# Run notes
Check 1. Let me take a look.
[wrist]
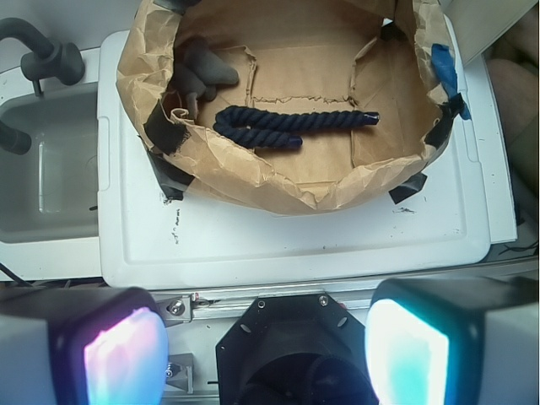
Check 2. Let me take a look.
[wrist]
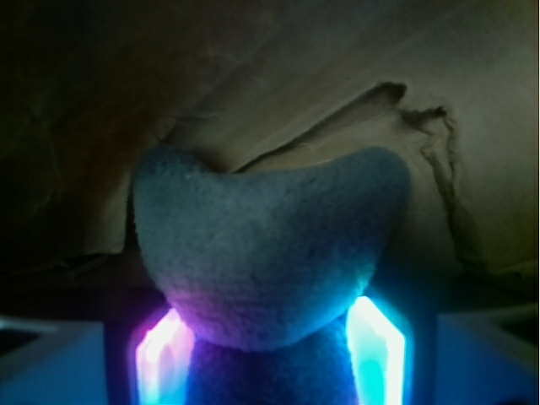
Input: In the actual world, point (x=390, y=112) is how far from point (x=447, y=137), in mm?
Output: around 14 mm
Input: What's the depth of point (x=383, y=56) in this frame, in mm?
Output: around 64 mm
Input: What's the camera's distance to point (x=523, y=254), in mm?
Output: around 57 mm
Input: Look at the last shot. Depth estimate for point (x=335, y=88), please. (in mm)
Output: around 67 mm
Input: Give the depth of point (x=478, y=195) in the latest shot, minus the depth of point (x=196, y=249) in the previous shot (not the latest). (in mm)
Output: -233 mm
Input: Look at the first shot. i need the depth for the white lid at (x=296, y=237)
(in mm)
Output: around 288 mm
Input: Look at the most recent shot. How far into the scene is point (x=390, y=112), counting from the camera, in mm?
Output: around 66 mm
